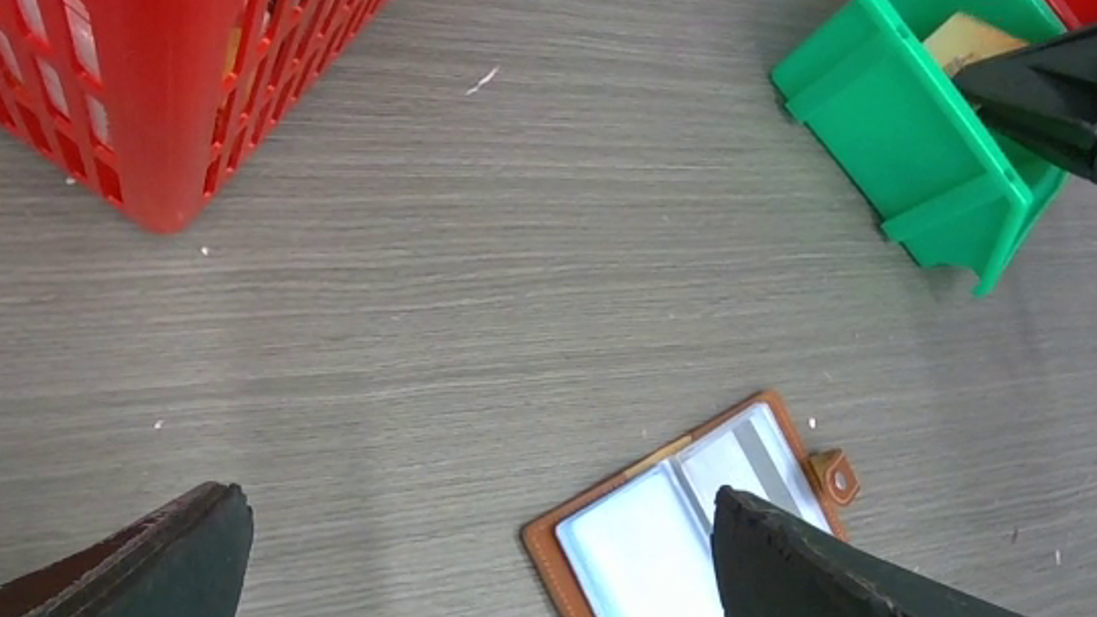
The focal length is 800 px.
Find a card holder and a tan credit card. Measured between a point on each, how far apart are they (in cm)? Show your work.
Card holder: pixel (830, 475), depth: about 38.2 cm
Tan credit card: pixel (966, 39), depth: about 41.9 cm
Difference in the image plane: about 24.5 cm
Depth difference = 41.9 - 38.2 = 3.7 cm
Distance = sqrt(difference in the image plane^2 + depth difference^2) = sqrt(24.5^2 + 3.7^2) = 24.8 cm
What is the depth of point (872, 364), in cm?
43.4
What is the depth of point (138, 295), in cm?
30.4
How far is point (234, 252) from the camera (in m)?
0.320
